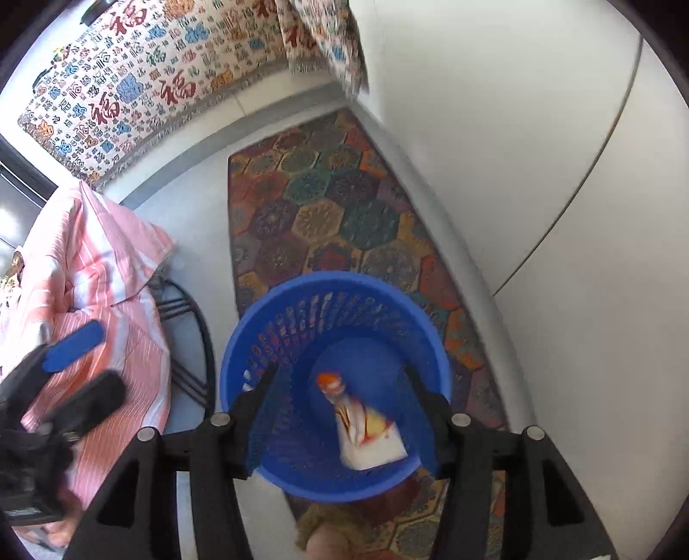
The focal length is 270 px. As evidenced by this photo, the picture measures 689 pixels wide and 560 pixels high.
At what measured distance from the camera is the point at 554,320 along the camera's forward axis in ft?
0.746

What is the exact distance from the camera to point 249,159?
2.411 feet

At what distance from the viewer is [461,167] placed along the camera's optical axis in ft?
1.050

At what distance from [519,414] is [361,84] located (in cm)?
78.4

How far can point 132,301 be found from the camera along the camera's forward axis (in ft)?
1.161

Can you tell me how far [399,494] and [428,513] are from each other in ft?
0.244

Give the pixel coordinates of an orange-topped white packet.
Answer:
[366, 426]

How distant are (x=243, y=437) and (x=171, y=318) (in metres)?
0.688

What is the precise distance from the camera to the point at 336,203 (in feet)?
1.958

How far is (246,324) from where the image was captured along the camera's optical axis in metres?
0.277

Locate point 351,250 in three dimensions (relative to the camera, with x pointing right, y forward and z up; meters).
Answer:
(0.023, 0.549, 0.093)

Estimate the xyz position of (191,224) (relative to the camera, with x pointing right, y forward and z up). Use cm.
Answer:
(-46.0, 70.4, 21.9)

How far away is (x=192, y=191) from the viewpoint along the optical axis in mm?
758

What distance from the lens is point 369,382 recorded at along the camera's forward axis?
397mm

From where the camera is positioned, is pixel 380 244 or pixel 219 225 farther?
pixel 219 225

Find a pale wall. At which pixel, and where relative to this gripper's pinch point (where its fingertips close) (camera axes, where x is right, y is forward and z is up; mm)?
(517, 172), offset (191, 87, 169)

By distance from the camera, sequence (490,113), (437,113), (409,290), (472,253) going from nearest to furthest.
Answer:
(490,113) < (437,113) < (472,253) < (409,290)

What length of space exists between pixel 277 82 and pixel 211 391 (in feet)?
2.970

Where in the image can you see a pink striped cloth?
[94, 275]

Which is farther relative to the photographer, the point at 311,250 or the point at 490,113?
the point at 311,250
